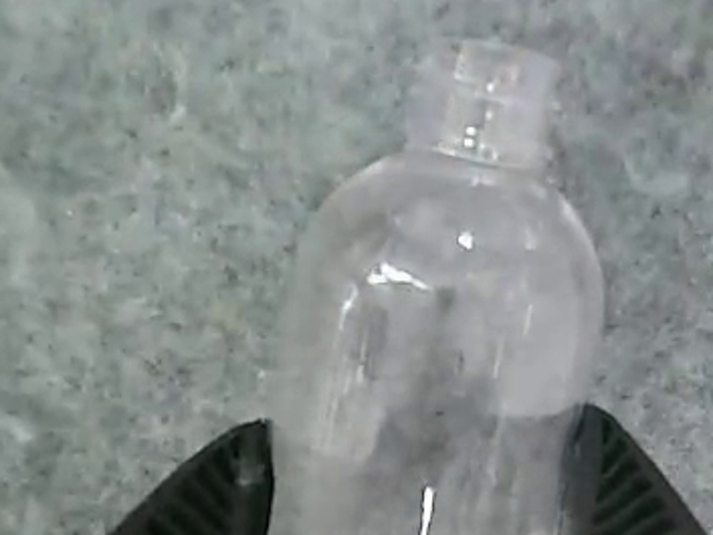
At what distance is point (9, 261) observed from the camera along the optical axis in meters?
0.14

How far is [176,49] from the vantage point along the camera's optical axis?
13.4 cm

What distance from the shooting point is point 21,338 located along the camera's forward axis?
0.14 meters

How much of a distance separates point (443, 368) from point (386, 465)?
0.055ft

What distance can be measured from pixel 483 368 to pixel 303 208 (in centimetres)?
3.6

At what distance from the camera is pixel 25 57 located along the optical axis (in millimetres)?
132

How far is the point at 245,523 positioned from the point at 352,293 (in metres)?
0.04

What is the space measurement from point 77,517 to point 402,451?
50mm

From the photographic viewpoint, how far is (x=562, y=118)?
14.3 centimetres

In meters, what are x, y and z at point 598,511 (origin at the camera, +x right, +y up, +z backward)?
(0.029, -0.030, -0.107)

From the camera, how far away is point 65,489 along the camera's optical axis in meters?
0.14

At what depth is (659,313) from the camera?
151mm

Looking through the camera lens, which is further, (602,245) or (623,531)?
(602,245)

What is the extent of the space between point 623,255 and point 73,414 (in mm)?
90

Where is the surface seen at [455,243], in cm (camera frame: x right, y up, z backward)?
(1.4, 0.3, -12.9)

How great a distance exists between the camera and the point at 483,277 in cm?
13.0

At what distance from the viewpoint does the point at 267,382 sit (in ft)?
0.45

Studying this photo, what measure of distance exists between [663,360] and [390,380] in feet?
0.17

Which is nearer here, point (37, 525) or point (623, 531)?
point (623, 531)

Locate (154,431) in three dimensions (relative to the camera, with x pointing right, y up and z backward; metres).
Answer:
(-0.030, -0.025, -0.141)
